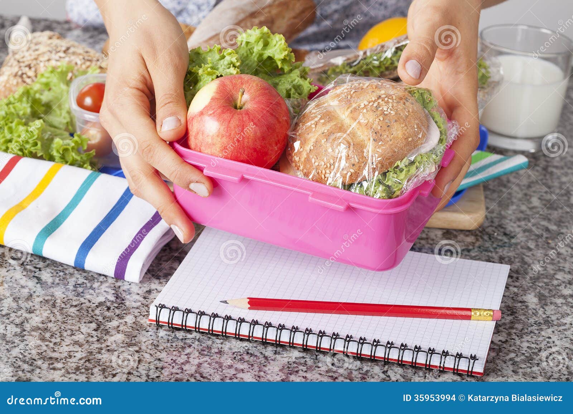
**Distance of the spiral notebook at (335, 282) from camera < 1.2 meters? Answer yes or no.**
yes

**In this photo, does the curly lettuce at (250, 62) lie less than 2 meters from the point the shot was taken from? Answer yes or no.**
yes

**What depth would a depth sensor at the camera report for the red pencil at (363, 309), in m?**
~0.602 meters

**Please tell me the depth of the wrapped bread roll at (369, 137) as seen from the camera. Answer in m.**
~0.573 meters

